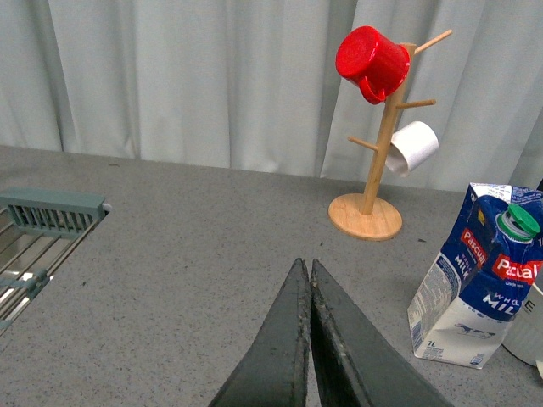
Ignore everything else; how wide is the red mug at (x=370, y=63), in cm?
6.6 cm
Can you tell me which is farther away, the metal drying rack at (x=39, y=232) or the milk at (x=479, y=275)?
the metal drying rack
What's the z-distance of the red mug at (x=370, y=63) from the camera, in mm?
406 mm
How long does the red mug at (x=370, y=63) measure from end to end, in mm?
94 mm
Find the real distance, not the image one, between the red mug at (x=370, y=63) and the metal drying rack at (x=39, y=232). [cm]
62.5 cm
